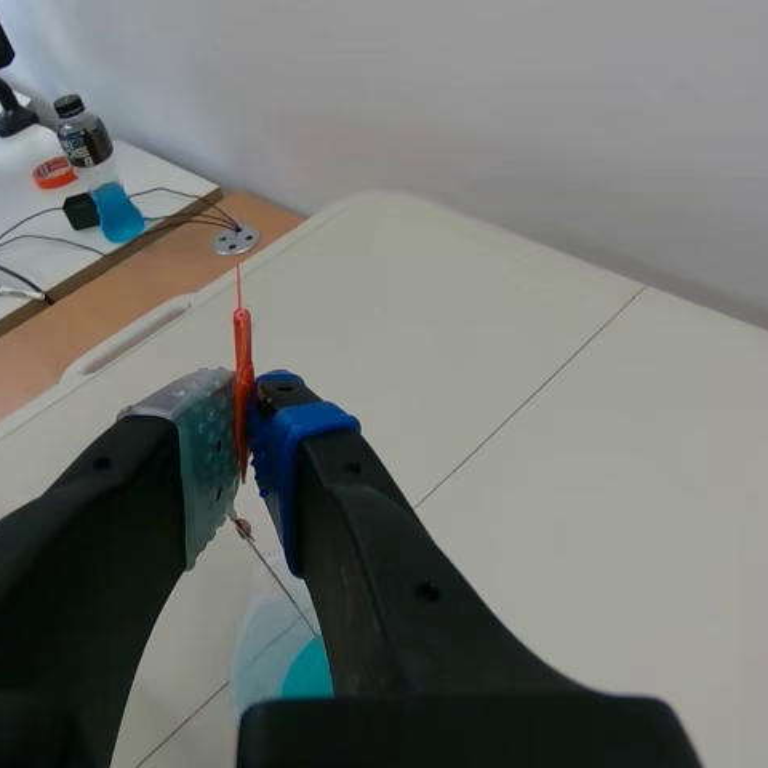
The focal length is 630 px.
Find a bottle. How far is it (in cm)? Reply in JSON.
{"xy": [85, 143], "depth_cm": 88.6}
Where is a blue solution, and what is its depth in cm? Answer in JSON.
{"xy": [122, 220], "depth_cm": 99.4}
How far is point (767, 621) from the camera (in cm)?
27.8
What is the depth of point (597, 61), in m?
0.50
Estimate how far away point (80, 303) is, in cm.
92.1
